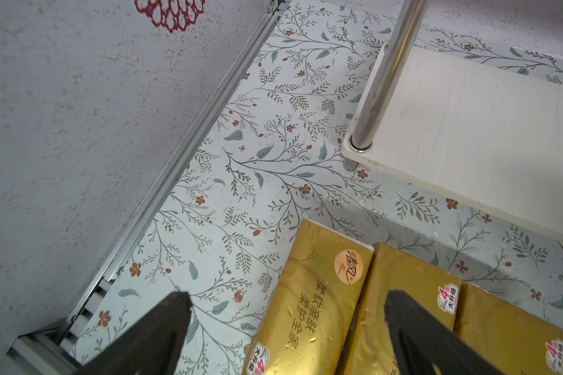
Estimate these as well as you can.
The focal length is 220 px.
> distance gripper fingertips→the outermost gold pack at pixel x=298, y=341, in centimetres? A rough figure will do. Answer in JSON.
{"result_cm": 13}
